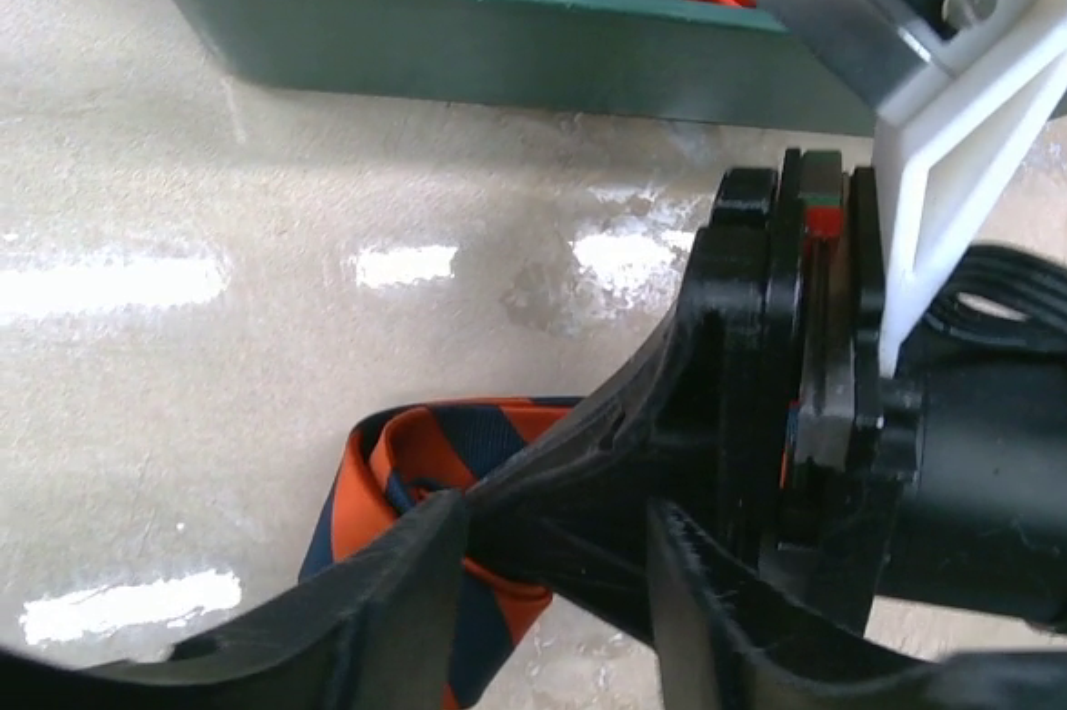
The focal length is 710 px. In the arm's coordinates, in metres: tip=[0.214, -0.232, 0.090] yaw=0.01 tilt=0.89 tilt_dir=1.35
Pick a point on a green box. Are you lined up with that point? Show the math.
Green box: at (317, 22)
Going straight down, the gripper lands at: (542, 506)
Error right in the image ≈ -0.050 m
Error up in the image ≈ 0.108 m
Image right, in the arm's axes = (cos(yaw), sin(yaw)) = (cos(0.01), sin(0.01)) = (1.000, 0.010)
Image up, in the arm's axes = (-sin(yaw), cos(yaw)) = (-0.010, 1.000)
Move = error right × image right + error up × image up = -0.050 × (1.000, 0.010) + 0.108 × (-0.010, 1.000) = (-0.051, 0.107) m
New position = tip + move = (0.214, -0.232) + (-0.051, 0.107) = (0.163, -0.125) m
Distance to move = √((-0.051)² + 0.107²) = 0.119 m
Lined up (within 0.02 m)? 0.119 ≥ 0.02, so no
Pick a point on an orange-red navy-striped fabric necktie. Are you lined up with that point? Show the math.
Orange-red navy-striped fabric necktie: at (409, 453)
Going straight down, the gripper lands at: (542, 506)
Error right in the image ≈ -0.027 m
Error up in the image ≈ 0.009 m
Image right, in the arm's axes = (cos(yaw), sin(yaw)) = (cos(0.01), sin(0.01)) = (1.000, 0.010)
Image up, in the arm's axes = (-sin(yaw), cos(yaw)) = (-0.010, 1.000)
Move = error right × image right + error up × image up = -0.027 × (1.000, 0.010) + 0.009 × (-0.010, 1.000) = (-0.027, 0.009) m
New position = tip + move = (0.214, -0.232) + (-0.027, 0.009) = (0.187, -0.223) m
Distance to move = √((-0.027)² + 0.009²) = 0.028 m
Lined up (within 0.02 m)? 0.028 ≥ 0.02, so no
